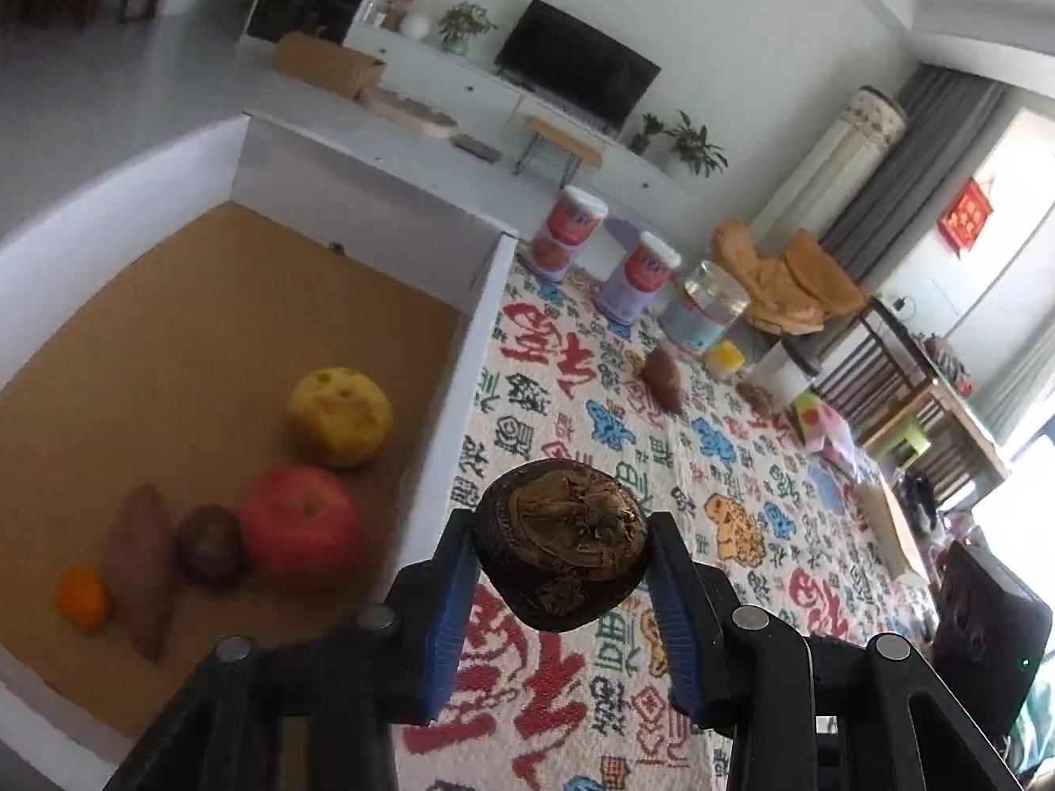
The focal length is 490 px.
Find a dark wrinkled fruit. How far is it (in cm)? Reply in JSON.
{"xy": [560, 555], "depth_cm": 10.0}
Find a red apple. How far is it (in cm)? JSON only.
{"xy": [300, 527], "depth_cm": 20.7}
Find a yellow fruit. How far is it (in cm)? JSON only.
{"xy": [338, 415], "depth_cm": 27.0}
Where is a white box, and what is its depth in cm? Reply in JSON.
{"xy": [478, 317], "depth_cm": 32.6}
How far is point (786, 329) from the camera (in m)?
2.031
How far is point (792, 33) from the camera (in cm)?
217.8
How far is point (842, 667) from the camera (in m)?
0.065
